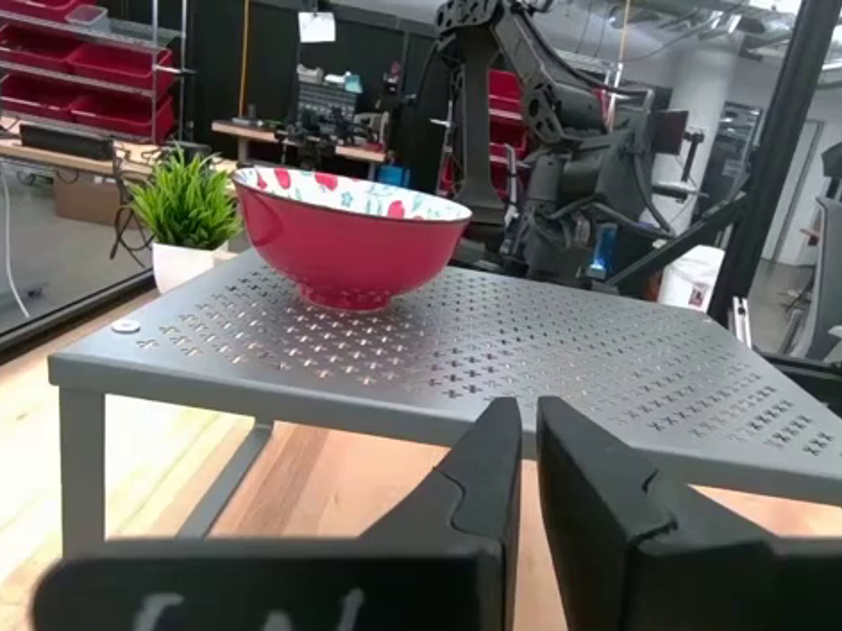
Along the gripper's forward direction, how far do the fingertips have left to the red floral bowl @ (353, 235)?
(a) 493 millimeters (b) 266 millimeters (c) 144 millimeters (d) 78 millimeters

(c)

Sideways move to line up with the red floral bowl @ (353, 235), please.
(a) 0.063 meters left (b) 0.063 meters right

(a)

